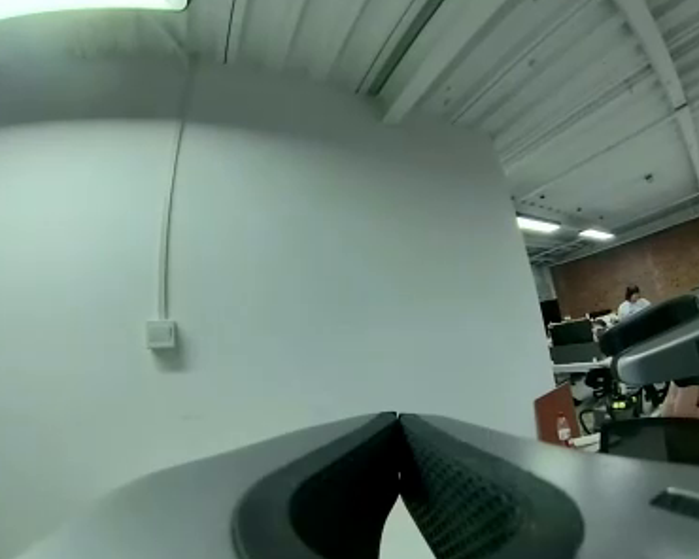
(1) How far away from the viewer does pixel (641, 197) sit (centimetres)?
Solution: 305.6 cm
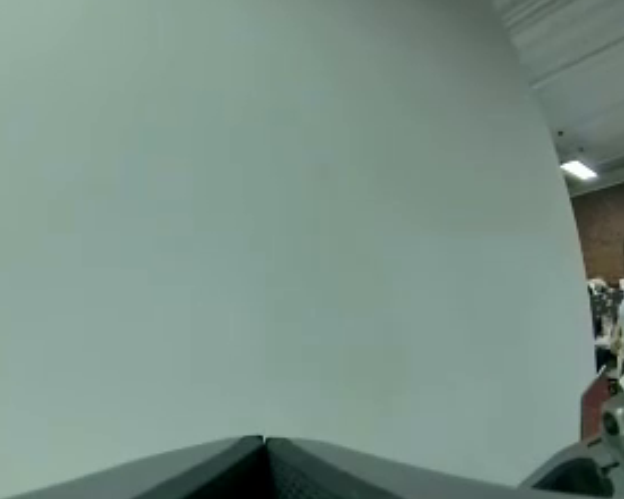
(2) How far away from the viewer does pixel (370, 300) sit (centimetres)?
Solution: 52.8 cm
